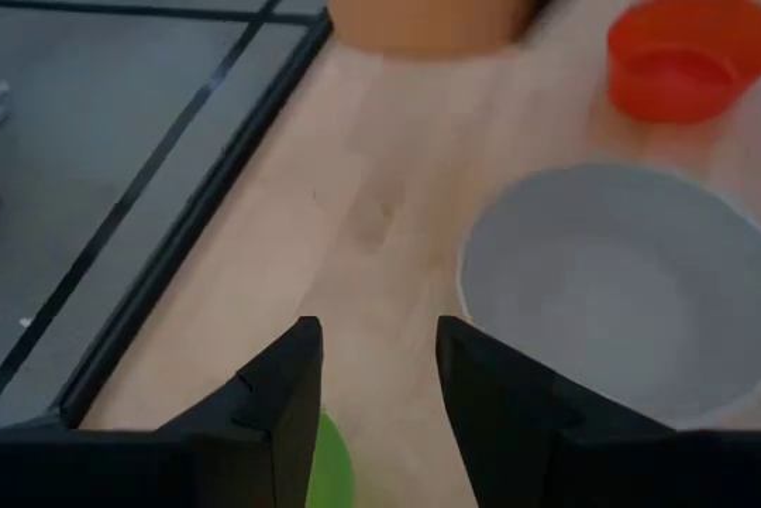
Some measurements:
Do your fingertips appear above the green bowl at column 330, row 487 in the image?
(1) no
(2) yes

2

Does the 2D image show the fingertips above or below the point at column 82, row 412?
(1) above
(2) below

1

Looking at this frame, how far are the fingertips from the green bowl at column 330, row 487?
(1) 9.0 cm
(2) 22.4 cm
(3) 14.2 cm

2

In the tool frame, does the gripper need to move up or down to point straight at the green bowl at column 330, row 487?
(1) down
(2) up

1

